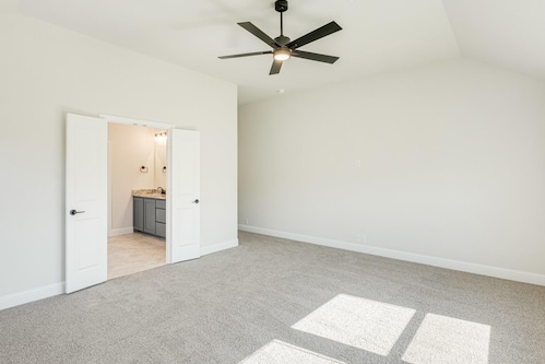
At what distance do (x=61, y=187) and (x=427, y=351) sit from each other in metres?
4.07

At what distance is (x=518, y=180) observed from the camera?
4.01 m

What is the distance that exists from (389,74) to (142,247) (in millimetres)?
5339

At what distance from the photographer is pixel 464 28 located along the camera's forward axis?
331 cm

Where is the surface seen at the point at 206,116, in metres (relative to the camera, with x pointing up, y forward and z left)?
(1.15, 5.08, 1.15)

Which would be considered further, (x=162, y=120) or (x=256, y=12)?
(x=162, y=120)

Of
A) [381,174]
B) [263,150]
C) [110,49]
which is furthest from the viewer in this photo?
[263,150]

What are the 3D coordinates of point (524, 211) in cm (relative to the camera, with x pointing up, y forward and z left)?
(-37, 400, -327)

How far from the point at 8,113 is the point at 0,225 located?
3.88 ft

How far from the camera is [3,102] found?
2959 millimetres

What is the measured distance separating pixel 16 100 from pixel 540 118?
617 centimetres

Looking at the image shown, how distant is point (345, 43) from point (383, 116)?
171 cm

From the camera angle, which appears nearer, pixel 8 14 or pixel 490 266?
pixel 8 14

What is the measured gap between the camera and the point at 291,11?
3005 millimetres

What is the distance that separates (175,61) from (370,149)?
3530 mm

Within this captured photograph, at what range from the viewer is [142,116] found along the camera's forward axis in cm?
417

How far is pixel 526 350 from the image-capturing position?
8.13 ft

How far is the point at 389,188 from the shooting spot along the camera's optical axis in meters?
5.05

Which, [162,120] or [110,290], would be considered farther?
[162,120]

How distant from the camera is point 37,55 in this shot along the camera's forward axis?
3.17 meters

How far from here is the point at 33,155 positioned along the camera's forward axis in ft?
10.4

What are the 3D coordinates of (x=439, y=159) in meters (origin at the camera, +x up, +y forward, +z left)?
(0.36, 4.55, -2.50)

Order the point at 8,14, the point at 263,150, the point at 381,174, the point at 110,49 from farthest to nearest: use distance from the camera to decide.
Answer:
the point at 263,150 → the point at 381,174 → the point at 110,49 → the point at 8,14
